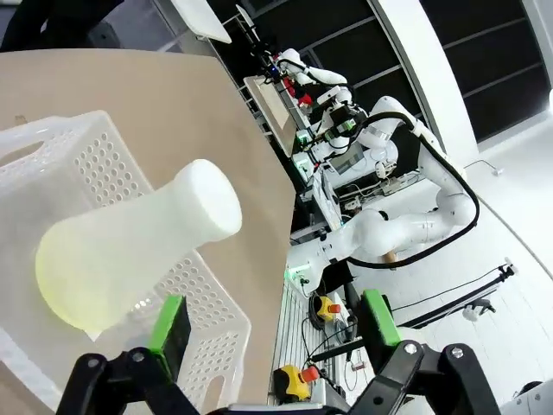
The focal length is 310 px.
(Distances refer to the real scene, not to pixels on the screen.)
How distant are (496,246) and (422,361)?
12.081 feet

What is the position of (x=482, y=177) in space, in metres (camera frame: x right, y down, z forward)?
(3.083, -0.536, 3.919)

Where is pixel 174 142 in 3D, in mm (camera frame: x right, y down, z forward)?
(-176, -124, 515)

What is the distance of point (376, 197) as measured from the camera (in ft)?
17.096

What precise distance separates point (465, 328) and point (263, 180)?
258.3cm

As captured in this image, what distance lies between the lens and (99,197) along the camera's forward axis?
0.300 meters

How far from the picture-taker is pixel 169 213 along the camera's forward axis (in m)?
0.178

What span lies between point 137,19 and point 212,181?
11.347 ft

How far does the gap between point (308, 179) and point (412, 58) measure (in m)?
3.242

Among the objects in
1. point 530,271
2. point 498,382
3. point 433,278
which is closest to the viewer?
point 498,382

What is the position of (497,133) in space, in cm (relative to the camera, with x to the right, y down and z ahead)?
(382.8, -138.2, 430.7)

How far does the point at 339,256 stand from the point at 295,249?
0.160m

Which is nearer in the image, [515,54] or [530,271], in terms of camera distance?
[530,271]

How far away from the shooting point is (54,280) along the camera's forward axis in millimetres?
201

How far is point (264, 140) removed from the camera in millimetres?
1115

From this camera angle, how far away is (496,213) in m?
3.196

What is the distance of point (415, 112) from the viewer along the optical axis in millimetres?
4722

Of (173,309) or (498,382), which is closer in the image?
(173,309)

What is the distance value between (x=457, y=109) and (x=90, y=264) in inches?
209.45

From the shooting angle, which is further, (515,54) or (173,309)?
(515,54)

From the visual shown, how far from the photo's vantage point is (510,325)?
6.714 feet

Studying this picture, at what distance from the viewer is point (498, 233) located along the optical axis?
2967 mm

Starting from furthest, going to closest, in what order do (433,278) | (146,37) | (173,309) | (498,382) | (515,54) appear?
(515,54) > (433,278) > (146,37) > (498,382) > (173,309)
